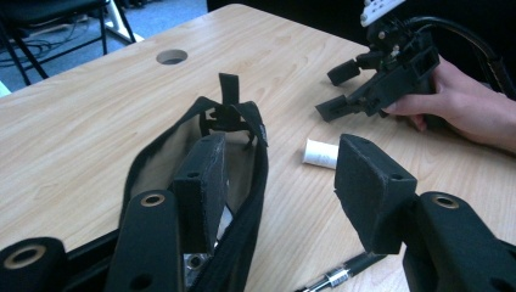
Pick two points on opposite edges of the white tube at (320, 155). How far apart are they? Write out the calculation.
Actual span ~ 2.4 cm
Edges: (318, 165), (323, 143)
Span in pixels = sqrt((323 - 318)**2 + (165 - 143)**2) = 23 px
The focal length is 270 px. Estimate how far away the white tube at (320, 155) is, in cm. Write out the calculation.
Depth = focal length * actual span / span in pixels = 270 * 2.4 / 23 = 28.2 cm
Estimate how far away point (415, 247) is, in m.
0.07
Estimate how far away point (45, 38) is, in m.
1.62
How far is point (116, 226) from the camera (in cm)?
23.0
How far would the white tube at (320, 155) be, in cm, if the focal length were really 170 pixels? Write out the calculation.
Depth = focal length * actual span / span in pixels = 170 * 2.4 / 23 = 17.7 cm
